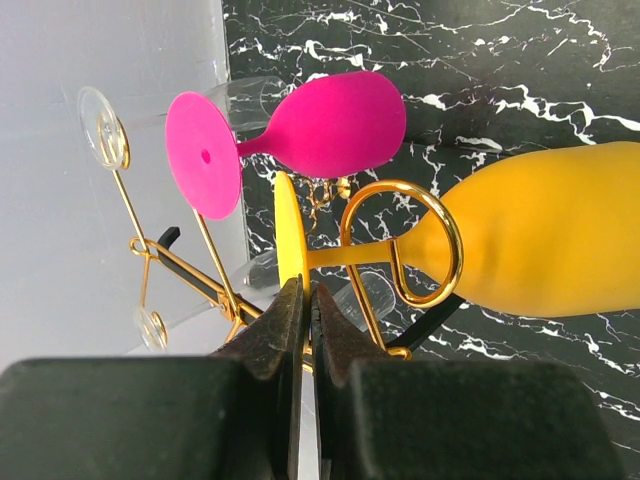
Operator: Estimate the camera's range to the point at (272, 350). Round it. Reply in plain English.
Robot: From the lens, the point at (272, 350) is about 8 cm away.
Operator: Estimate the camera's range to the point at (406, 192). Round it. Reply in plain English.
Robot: From the lens, the point at (406, 192) is about 14 cm away.
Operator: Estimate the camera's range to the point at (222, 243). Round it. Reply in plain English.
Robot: From the lens, the point at (222, 243) is about 76 cm away.
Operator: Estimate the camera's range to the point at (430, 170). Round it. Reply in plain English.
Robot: From the lens, the point at (430, 170) is about 42 cm away.
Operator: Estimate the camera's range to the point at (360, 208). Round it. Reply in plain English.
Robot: From the lens, the point at (360, 208) is about 51 cm away.
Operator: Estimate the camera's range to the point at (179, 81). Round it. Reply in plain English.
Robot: From the lens, the point at (179, 81) is about 60 cm away.
